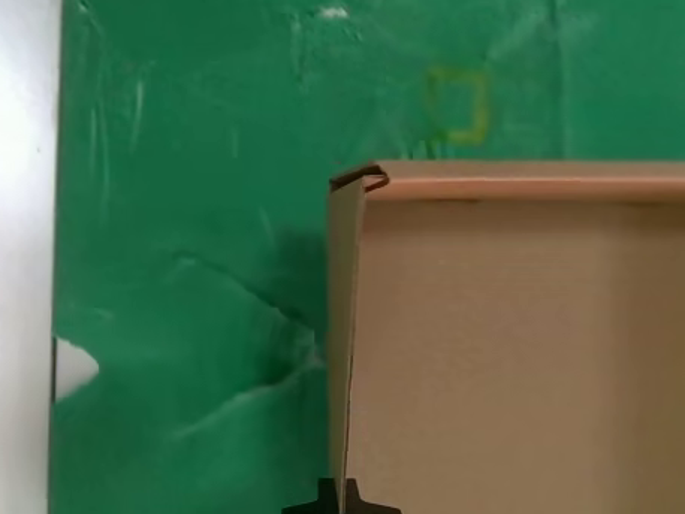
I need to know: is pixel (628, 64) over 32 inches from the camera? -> No
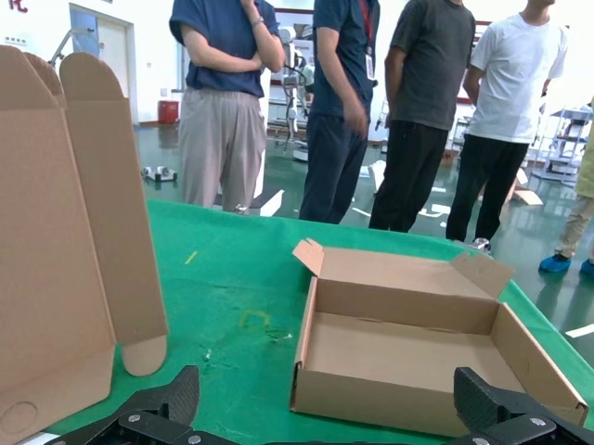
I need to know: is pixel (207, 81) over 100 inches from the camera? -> No
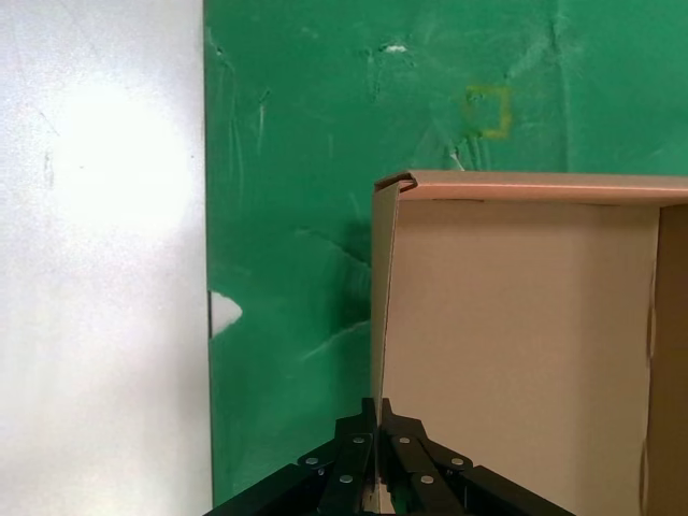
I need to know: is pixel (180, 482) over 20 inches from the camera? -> No
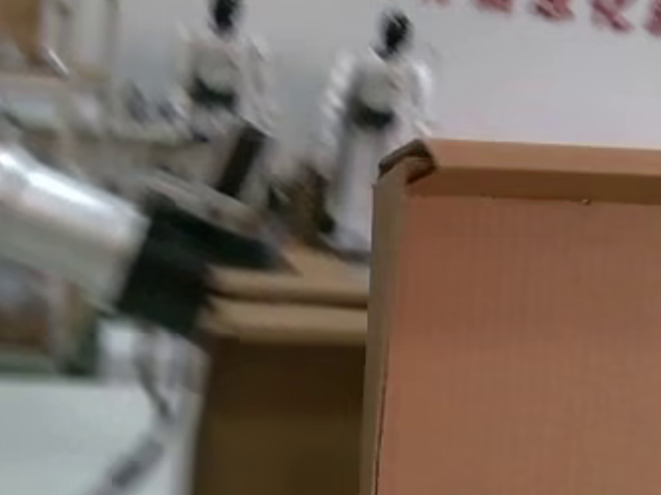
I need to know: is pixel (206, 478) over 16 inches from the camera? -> No
